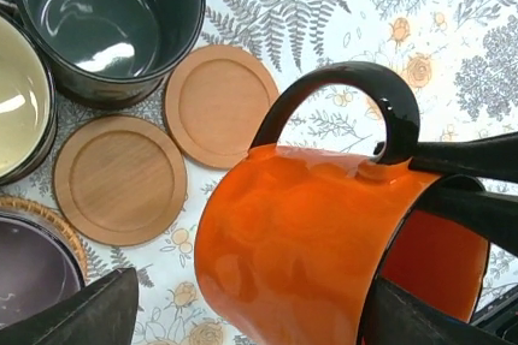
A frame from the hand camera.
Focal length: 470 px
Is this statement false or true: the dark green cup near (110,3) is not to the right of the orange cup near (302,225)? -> True.
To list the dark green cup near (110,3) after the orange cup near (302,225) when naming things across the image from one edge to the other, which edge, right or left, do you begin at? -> Right.
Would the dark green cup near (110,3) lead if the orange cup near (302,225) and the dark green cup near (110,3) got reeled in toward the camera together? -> No.
